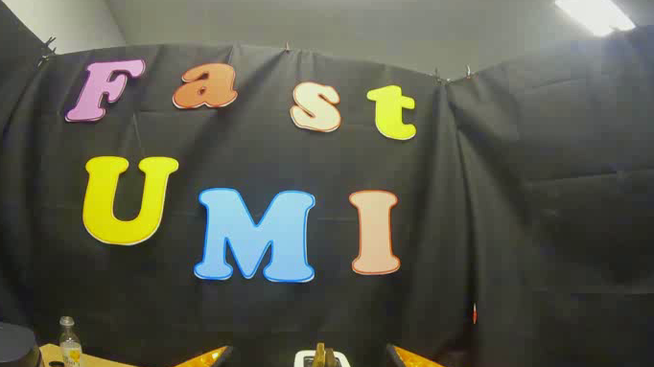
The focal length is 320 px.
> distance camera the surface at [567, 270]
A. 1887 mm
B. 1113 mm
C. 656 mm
C.
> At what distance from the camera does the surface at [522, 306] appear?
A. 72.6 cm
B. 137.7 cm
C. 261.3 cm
A.
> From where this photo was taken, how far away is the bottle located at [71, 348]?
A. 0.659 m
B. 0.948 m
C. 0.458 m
C.
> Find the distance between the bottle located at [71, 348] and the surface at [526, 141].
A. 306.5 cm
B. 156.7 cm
B.
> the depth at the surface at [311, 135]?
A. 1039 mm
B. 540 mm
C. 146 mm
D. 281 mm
A.
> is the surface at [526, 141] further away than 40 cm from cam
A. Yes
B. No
A.
